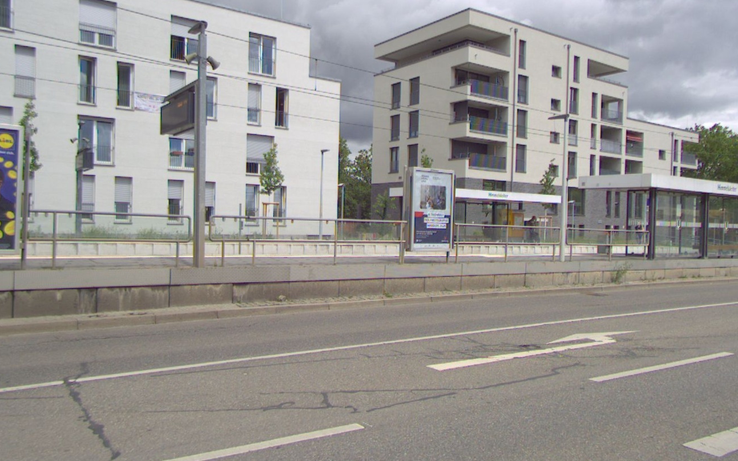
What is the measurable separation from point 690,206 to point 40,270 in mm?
21297

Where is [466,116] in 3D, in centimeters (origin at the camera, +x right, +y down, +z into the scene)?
(771, -876, 4608)

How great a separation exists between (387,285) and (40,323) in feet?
23.1

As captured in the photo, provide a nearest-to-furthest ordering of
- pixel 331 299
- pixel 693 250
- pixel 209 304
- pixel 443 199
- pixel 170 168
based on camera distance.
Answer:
pixel 209 304 → pixel 331 299 → pixel 443 199 → pixel 693 250 → pixel 170 168

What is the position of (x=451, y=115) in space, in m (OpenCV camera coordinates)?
(6.73, -9.17, 47.45)

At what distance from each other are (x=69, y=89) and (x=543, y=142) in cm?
3950

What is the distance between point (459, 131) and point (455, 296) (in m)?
35.1

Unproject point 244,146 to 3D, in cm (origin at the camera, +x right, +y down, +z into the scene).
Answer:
(-774, -496, 3415)

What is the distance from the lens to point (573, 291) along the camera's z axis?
1475cm

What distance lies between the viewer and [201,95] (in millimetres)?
9797

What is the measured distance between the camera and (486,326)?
900 cm

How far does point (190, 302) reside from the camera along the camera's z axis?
9465mm

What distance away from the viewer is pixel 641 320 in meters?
10.2

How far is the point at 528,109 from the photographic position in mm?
50714

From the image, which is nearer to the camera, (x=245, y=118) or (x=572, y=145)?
(x=245, y=118)

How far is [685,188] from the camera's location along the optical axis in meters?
21.1

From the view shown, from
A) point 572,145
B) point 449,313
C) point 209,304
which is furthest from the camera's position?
point 572,145

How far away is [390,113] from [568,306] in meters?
43.5

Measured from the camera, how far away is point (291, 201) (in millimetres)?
36267

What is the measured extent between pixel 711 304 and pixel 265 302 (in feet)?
31.1

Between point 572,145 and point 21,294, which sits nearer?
point 21,294

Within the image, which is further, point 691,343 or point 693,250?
point 693,250

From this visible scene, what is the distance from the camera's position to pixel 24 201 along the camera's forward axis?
26.7ft
